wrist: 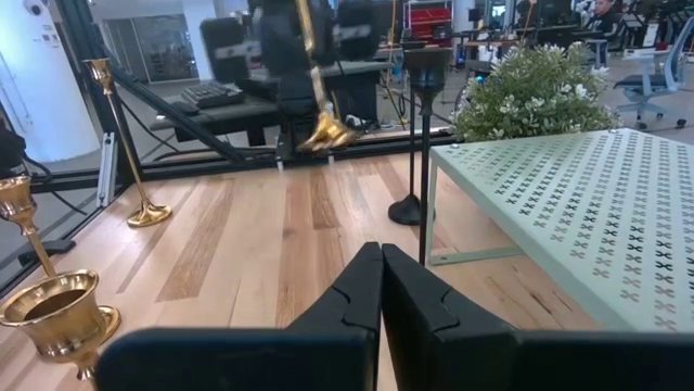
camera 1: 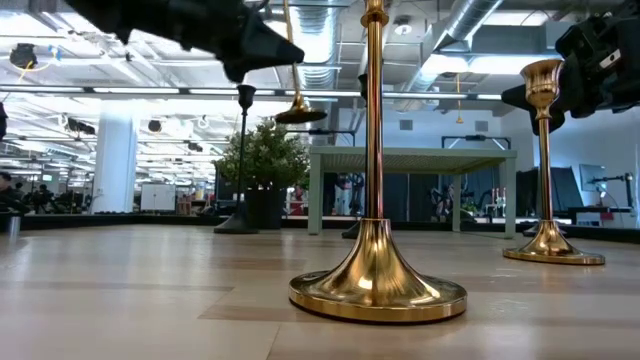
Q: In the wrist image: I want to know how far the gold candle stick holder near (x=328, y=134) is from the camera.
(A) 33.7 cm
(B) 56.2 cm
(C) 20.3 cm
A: (A) 33.7 cm
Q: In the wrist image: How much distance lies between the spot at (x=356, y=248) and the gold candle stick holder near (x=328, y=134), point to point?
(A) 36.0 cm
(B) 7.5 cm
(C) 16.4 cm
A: (C) 16.4 cm
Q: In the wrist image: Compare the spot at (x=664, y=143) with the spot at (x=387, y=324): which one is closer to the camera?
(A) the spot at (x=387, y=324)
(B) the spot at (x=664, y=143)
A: (A) the spot at (x=387, y=324)
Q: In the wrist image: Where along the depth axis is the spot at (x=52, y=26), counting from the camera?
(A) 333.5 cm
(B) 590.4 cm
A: (A) 333.5 cm
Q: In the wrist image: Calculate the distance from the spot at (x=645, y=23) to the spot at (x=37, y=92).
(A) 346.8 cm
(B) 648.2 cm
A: (B) 648.2 cm
